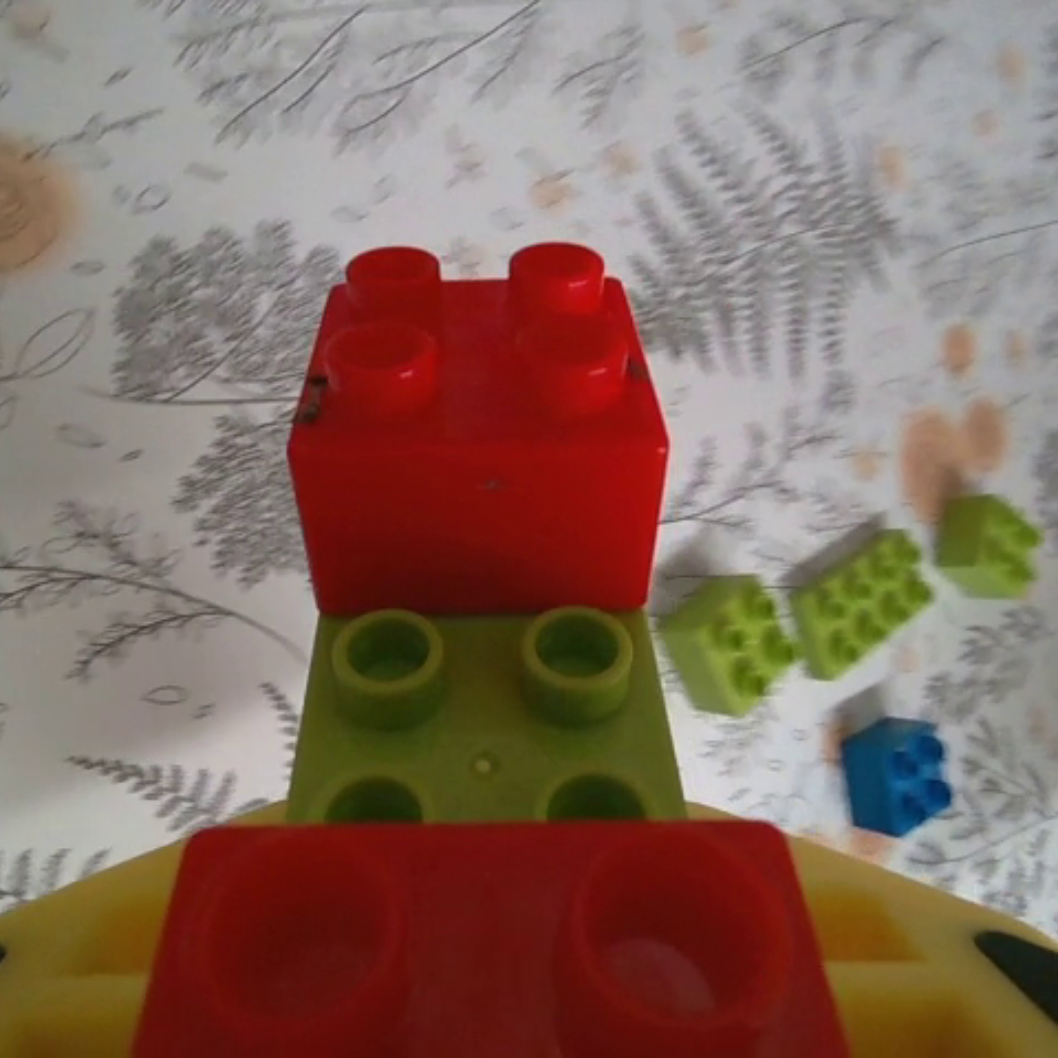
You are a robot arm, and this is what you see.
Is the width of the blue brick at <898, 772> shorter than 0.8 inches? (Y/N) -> N.
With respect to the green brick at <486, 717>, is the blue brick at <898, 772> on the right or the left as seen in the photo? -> right
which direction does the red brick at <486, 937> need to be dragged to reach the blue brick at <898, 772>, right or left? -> right
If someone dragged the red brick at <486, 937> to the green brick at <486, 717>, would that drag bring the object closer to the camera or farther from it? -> farther
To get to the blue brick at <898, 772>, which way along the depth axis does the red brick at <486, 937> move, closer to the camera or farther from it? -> farther
